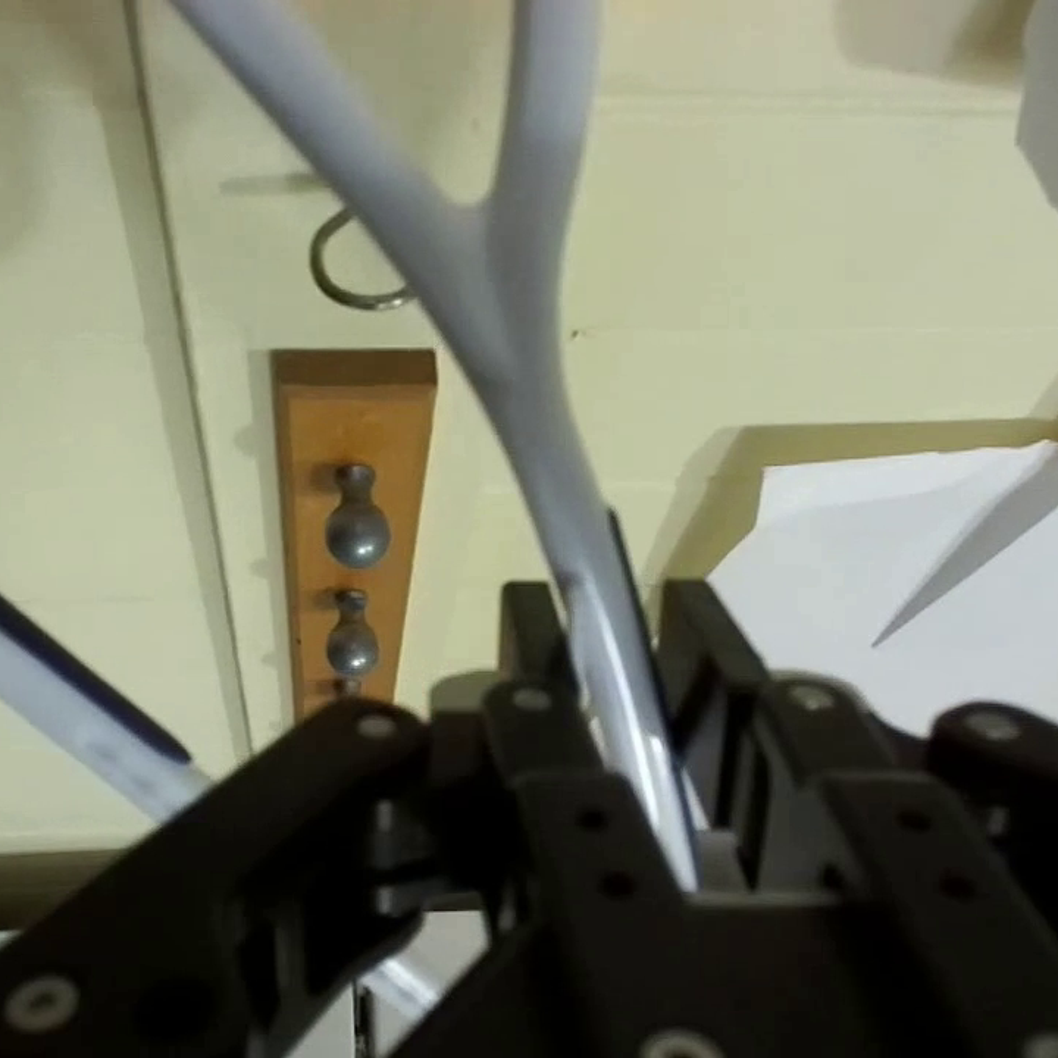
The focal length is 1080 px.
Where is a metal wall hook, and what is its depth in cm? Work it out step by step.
Position in the image: (356, 523)
Edges: (358, 463), (358, 567)
Span in the image = 567 - 463 = 104 px
Real span ≈ 3.1 cm
Depth = focal length * real span / span in the image = 1080 * 3.1 / 104 = 32.2 cm
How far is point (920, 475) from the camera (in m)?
0.375
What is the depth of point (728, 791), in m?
0.137
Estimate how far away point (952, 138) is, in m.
0.270
